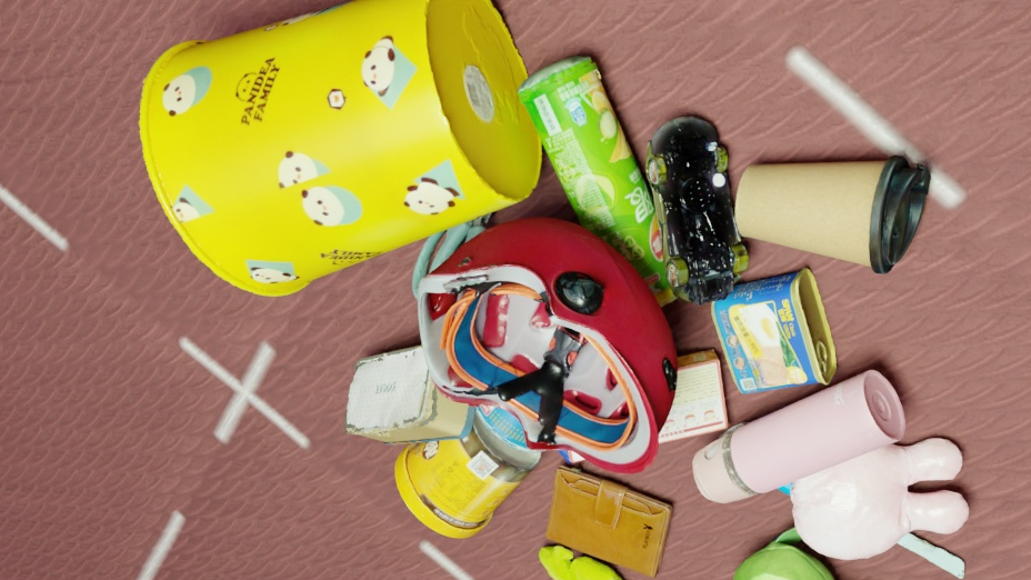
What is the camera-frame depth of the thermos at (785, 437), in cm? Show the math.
Edge pixels: (695, 484), (899, 398)
Physical span parallel to the image plane ≈ 20.0 cm
Span in pixels = √((899 − 695)² + (484 − 398)²) = 221 px
Focal length ≈ 1020 px
Distance from the camera = focal length × physical span ÷ span in pixels = 1020 × 20.0 ÷ 221 = 92.3 cm
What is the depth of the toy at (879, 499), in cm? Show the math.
Edge pixels: (793, 518), (962, 466)
Physical span parallel to the image plane ≈ 16.4 cm
Span in pixels = √((962 − 793)² + (518 − 466)²) = 177 px
Distance from the camera = focal length × physical span ÷ span in pixels = 1020 × 16.4 ÷ 177 = 94.5 cm
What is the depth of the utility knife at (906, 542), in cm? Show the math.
Edge pixels: (789, 484), (965, 570)
Physical span parallel to the image plane ≈ 18.9 cm
Span in pixels = √((965 − 789)² + (570 − 484)²) = 196 px
Distance from the camera = focal length × physical span ÷ span in pixels = 1020 × 18.9 ÷ 196 = 98.4 cm
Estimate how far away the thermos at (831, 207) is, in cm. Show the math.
Edge pixels: (741, 175), (919, 223)
Physical span parallel to the image plane ≈ 15.0 cm
Span in pixels = √((919 − 741)² + (223 − 175)²) = 184 px
Distance from the camera = focal length × physical span ÷ span in pixels = 1020 × 15.0 ÷ 184 = 83.2 cm
